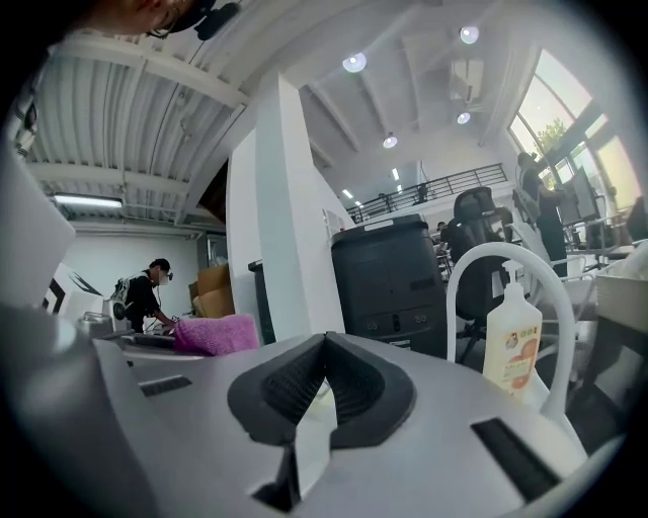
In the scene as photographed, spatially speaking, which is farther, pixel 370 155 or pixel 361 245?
pixel 370 155

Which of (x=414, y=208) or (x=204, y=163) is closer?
(x=204, y=163)

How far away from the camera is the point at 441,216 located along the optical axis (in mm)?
4321

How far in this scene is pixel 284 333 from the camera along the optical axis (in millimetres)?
567

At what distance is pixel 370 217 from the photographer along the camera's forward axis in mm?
5787

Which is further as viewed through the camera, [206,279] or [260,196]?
[206,279]

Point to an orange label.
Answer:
[512, 340]

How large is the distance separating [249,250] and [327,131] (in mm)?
5270

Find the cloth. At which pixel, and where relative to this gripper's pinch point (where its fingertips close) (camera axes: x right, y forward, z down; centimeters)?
[215, 333], offset (-8.1, -0.7, 0.7)

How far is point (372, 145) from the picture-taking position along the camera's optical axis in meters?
4.998

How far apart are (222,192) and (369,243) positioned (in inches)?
102.01

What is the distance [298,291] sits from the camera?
524 mm

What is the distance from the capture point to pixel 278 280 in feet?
1.877

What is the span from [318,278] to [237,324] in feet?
1.588

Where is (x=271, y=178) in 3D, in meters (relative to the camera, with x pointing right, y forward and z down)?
(-0.231, 0.603, -0.347)

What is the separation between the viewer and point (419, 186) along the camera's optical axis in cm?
485.6

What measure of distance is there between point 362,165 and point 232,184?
5644 millimetres

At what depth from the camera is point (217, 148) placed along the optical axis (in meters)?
1.265

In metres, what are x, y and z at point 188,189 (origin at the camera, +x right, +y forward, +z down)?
(-2.047, 1.734, -1.031)
